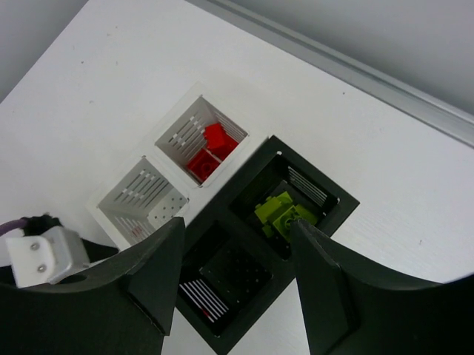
If the black container @ (340, 197) were knocked straight sideways toward the closer of the photo's left and right edges, which edge would it head for, left or right?
A. right
B. left
-> A.
Pushing the black container @ (340, 197) rightward: does that bring it nearer the image centre?
A. no
B. yes
-> A.
